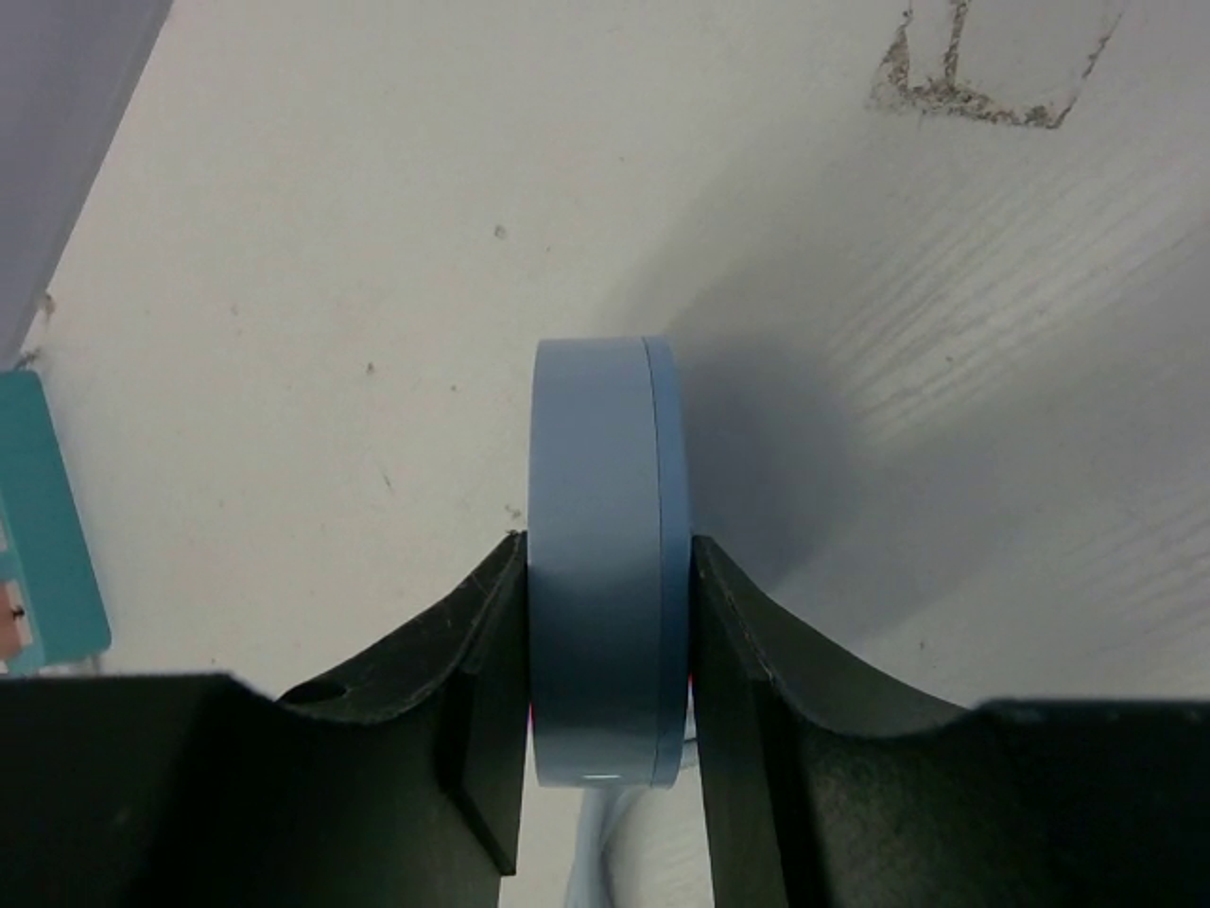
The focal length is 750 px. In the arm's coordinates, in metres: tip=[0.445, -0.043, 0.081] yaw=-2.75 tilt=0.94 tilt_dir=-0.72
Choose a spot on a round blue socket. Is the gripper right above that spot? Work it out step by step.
Round blue socket: at (611, 534)
Going straight down, the gripper lands at: (613, 555)
Offset right in the image: about 0.011 m
Offset up in the image: about 0.007 m
Image right, in the arm's axes = (cos(yaw), sin(yaw)) = (cos(-2.75), sin(-2.75)) = (-0.924, -0.382)
Image up, in the arm's axes = (-sin(yaw), cos(yaw)) = (0.382, -0.924)
Move = offset right * image right + offset up * image up = 0.011 * (-0.924, -0.382) + 0.007 * (0.382, -0.924) = (-0.007, -0.011) m
Goal = tip + move = (0.445, -0.043) + (-0.007, -0.011) = (0.438, -0.054) m
Distance to move = sqrt((-0.007)^2 + (-0.011)^2) = 0.013 m
Lined up (within 0.02 m)? 0.013 < 0.02, so yes
